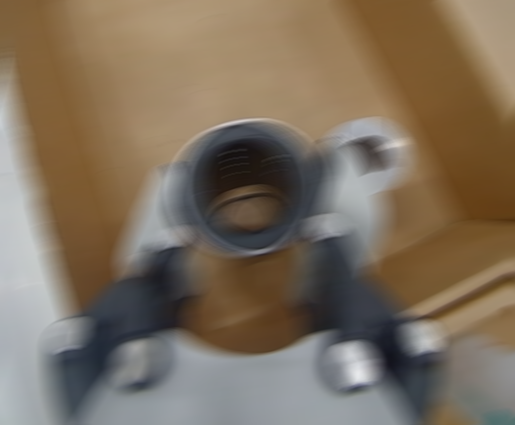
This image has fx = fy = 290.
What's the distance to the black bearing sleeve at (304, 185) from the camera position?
The range from the camera to the black bearing sleeve at (304, 185) is 4.2 in.
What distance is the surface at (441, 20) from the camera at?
The z-distance from the camera to the surface at (441, 20) is 5.0 in.
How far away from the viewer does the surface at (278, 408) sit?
Along the camera's viewing axis, the surface at (278, 408) is 2.3 in out.
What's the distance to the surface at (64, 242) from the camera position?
The camera is separated from the surface at (64, 242) by 5.1 in.
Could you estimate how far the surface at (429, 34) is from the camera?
The surface at (429, 34) has a depth from the camera of 5.4 in.
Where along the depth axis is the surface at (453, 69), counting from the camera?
In camera coordinates, the surface at (453, 69) has a depth of 5.3 in.
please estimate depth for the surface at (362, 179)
The distance from the camera to the surface at (362, 179) is 4.1 in.
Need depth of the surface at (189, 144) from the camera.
In this image, the depth of the surface at (189, 144) is roughly 7.4 in.
